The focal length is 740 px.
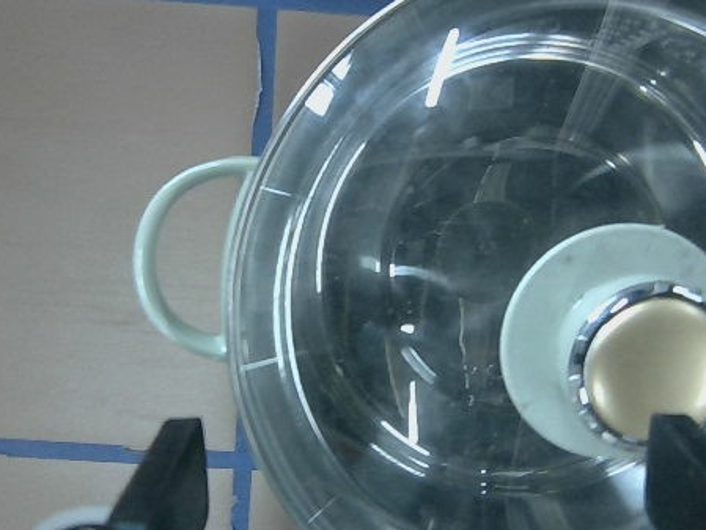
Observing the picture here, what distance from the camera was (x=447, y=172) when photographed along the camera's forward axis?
326mm

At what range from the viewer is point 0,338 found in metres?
0.39

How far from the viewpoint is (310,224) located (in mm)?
265

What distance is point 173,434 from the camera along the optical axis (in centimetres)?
13.8

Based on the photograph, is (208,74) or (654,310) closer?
(654,310)

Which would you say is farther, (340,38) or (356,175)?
(340,38)

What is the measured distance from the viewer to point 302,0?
357 mm

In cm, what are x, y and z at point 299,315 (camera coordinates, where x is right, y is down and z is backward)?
(-1.9, 1.8, -26.8)

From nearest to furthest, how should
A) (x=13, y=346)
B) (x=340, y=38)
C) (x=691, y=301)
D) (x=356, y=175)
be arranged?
(x=691, y=301), (x=356, y=175), (x=340, y=38), (x=13, y=346)

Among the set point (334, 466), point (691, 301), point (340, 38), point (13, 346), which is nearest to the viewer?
point (691, 301)

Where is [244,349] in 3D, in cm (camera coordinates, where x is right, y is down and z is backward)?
(-3.7, 2.9, -25.0)

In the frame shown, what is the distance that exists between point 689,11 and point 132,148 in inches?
10.15

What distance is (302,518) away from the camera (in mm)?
253

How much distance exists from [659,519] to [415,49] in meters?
0.16

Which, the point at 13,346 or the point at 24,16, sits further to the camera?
the point at 13,346

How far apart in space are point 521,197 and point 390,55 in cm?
12.1

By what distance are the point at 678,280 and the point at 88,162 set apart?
0.933ft

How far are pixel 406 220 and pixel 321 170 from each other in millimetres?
85

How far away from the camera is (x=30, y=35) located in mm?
362

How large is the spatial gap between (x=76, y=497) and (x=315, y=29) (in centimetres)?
27.6

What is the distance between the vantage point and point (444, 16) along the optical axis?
0.773 ft

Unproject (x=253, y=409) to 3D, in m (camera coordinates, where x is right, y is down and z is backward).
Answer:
(-0.033, 0.049, -0.250)

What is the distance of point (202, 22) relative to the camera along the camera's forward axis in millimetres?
360
